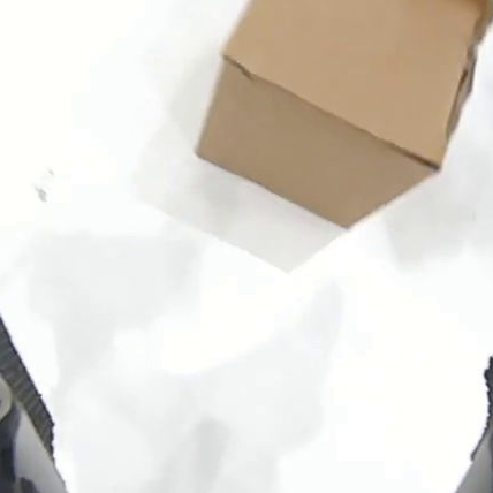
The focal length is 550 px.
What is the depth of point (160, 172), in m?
0.246
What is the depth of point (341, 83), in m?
0.183
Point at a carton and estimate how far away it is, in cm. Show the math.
Location: (349, 59)
Endpoints: (242, 13), (455, 128)
Size in pixels = sqrt((455 - 242)^2 + (128 - 13)^2) = 242 px
Physical size ≈ 8.2 cm
Distance from the camera = focal length * physical size / size in pixels = 550 * 8.2 / 242 = 18.6 cm
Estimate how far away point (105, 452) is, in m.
0.218
